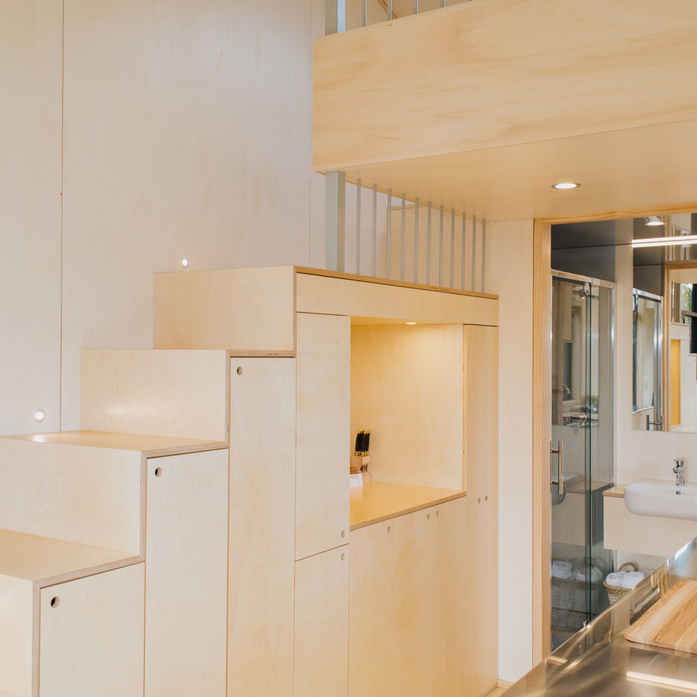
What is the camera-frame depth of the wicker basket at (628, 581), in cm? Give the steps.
Edges: (609, 602), (649, 571)
Actual size parallel to the image plane ≈ 29.1 cm
Apparent size = √((649 - 609)² + (602 - 571)²) = 51 px
Focal length ≈ 750 px
Distance from the camera = focal length · actual size / apparent size = 750 · 29.1 / 51 = 427.9 cm
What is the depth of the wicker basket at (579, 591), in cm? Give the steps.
Edges: (571, 560), (571, 631)
Actual size parallel to the image plane ≈ 38.0 cm
Apparent size = 631 - 560 = 71 px
Distance from the camera = focal length · actual size / apparent size = 750 · 38.0 / 71 = 401.4 cm
